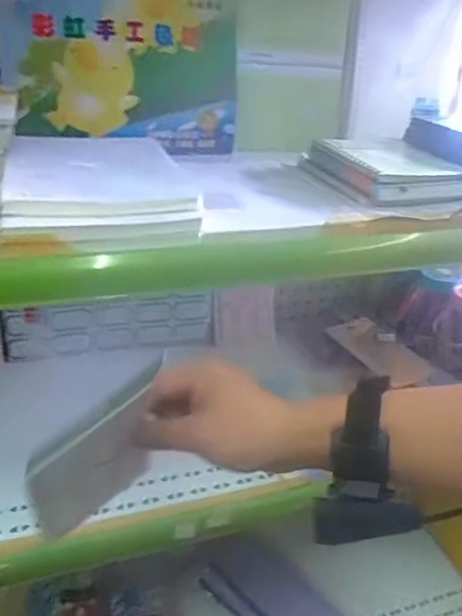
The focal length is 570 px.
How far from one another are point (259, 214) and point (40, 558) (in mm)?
359

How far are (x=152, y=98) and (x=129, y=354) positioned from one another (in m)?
0.352

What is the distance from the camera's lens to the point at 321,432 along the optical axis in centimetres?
36.4

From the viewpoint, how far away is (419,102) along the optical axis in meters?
0.784

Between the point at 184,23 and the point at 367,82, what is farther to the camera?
the point at 367,82

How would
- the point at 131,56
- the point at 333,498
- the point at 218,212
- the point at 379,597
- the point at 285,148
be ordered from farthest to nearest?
the point at 379,597, the point at 285,148, the point at 131,56, the point at 218,212, the point at 333,498

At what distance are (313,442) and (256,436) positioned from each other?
0.037m

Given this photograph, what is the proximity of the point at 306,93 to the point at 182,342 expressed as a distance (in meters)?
0.379

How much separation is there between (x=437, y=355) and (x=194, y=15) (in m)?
0.542

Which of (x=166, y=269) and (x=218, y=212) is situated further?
(x=218, y=212)

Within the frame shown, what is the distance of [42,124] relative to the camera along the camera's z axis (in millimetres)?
630

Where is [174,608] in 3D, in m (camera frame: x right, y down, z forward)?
(-0.077, 0.408, 0.767)

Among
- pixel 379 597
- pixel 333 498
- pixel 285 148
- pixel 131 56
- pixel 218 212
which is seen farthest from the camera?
pixel 379 597

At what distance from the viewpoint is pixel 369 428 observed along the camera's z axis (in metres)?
0.358

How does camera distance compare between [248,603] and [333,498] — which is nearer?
[333,498]

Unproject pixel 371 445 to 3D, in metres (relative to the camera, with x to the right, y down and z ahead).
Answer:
(0.089, 0.087, 0.355)

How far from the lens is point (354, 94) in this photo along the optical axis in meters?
0.751

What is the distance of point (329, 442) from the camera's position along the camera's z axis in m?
0.362

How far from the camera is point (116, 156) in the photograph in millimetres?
519

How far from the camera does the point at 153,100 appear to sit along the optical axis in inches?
25.92

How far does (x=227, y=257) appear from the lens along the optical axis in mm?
420

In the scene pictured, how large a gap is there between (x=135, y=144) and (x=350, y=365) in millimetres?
428

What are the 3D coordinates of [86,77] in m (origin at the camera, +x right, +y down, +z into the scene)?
(-0.158, -0.252, 0.629)
